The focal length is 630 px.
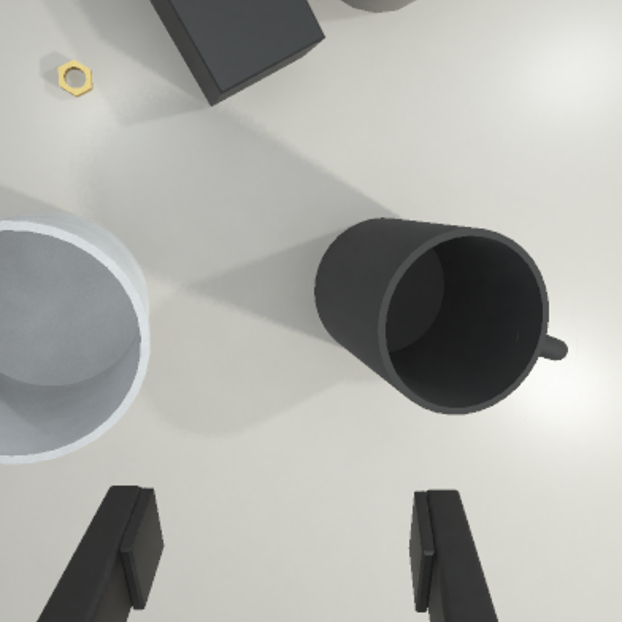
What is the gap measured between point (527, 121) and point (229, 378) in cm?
21.1

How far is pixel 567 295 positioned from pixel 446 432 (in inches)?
4.24

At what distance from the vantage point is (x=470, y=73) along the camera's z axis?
0.32 m

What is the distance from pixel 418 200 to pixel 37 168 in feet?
0.60

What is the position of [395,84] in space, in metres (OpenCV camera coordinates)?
(0.043, -0.115, 0.315)

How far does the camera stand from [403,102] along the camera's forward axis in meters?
0.32

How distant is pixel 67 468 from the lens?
0.31m

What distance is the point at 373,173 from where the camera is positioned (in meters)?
0.32

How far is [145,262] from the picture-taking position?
0.30 meters

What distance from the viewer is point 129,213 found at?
296mm

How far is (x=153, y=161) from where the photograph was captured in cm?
29.4

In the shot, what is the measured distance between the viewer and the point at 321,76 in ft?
1.00

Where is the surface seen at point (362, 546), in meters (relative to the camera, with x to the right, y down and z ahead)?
(0.030, 0.134, 0.359)
